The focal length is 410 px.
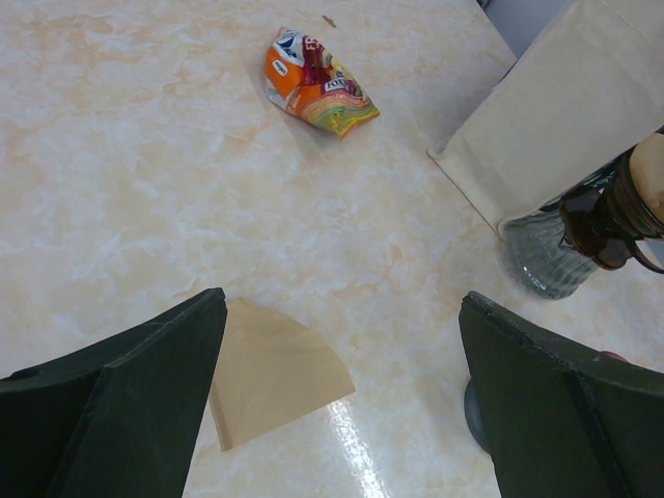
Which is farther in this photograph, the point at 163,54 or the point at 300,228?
the point at 163,54

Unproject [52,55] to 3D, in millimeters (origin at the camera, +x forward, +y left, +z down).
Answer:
(396, 281, -192)

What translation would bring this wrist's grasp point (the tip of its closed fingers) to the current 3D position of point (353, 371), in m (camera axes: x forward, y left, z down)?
(0.221, -0.014, 0.093)

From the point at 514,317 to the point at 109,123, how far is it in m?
0.409

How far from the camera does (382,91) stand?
54.4 cm

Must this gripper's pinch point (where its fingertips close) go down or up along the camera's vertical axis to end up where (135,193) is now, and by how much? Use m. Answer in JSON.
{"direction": "up", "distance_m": 0.070}

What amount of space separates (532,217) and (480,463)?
271 mm

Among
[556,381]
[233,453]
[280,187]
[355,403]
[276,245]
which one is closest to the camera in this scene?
[556,381]

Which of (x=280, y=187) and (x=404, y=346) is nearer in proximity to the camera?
(x=404, y=346)

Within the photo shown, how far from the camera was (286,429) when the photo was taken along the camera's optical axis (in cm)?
33.1

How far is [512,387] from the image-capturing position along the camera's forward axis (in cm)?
10.2

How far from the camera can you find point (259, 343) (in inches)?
13.24

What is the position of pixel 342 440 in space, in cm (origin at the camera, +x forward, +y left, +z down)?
(34.2, -0.5, 16.2)

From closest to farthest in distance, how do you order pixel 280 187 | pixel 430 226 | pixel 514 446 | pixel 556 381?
pixel 556 381 < pixel 514 446 < pixel 280 187 < pixel 430 226

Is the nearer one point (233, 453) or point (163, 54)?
point (233, 453)

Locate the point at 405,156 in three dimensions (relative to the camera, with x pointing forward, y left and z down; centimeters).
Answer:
(50.8, -8.5, -11.7)

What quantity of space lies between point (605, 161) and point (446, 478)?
0.329m

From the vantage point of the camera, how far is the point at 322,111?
42.2 cm

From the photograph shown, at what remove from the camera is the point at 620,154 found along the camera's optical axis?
370 mm

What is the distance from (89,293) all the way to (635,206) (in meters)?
0.461

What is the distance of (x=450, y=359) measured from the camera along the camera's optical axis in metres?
0.411

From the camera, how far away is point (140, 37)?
1.447ft

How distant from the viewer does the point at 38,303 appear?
1.005ft

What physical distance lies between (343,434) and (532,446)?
280 millimetres

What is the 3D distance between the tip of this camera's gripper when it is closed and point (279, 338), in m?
0.205

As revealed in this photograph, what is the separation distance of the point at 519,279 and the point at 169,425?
45.8 centimetres

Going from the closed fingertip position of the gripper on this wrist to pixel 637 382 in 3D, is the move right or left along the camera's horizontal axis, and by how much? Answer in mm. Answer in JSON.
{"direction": "right", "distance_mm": 50}
